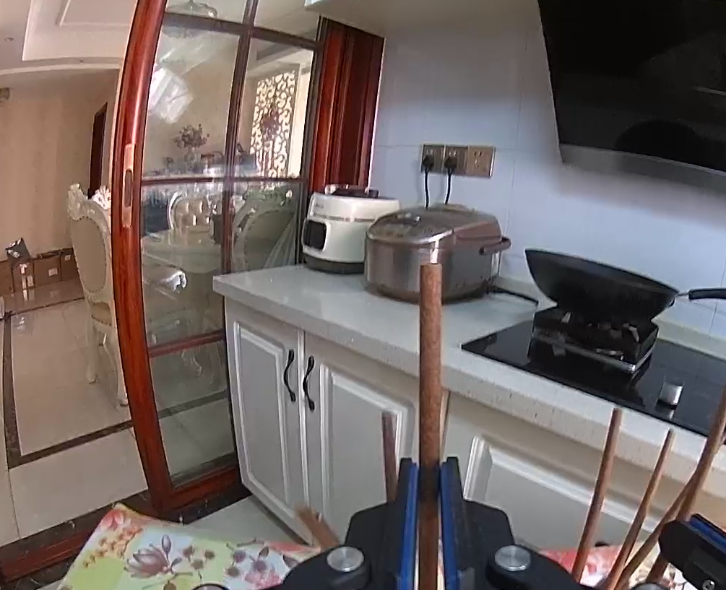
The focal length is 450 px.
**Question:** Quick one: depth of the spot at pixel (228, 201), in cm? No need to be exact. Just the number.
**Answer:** 139

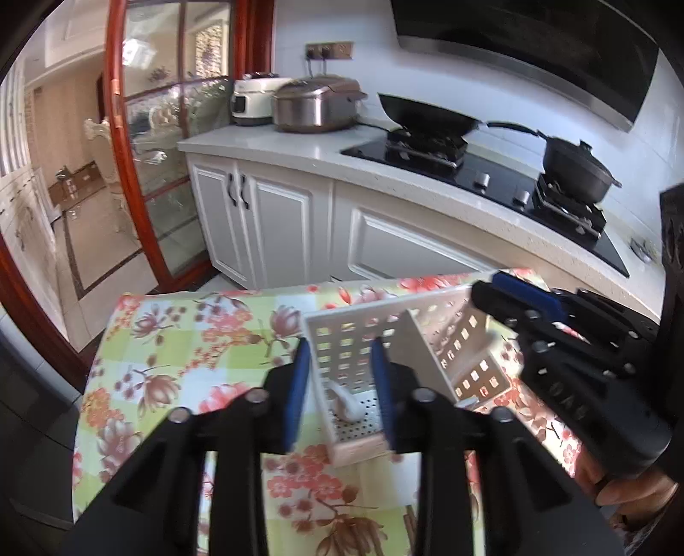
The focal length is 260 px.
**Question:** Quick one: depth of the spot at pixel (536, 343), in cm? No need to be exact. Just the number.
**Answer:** 9

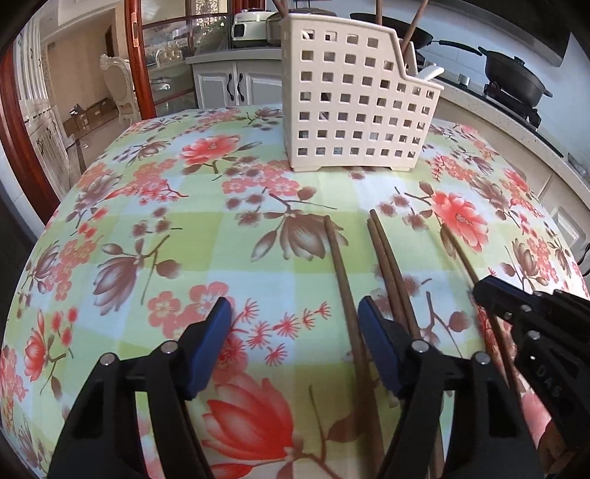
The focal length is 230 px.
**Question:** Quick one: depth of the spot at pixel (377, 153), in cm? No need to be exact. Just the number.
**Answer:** 21

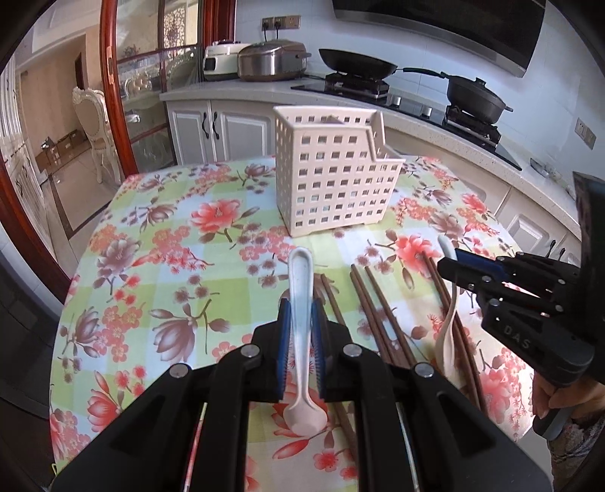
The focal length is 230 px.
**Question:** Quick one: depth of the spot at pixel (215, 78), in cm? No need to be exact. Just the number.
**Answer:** 96

